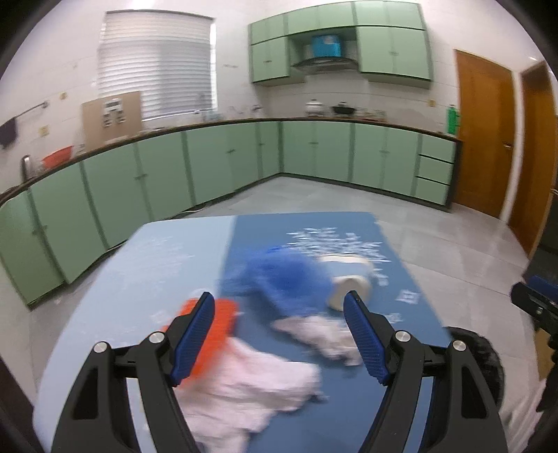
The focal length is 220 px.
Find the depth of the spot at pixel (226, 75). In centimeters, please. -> 206.8 centimeters
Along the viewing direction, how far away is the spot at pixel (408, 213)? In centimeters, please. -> 166.1 centimeters
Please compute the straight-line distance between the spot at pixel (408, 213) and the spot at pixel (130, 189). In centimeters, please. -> 228.5 centimeters
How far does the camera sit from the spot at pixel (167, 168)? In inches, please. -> 57.6 inches
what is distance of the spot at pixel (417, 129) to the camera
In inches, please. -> 60.6 inches
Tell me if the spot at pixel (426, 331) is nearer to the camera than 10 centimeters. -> No
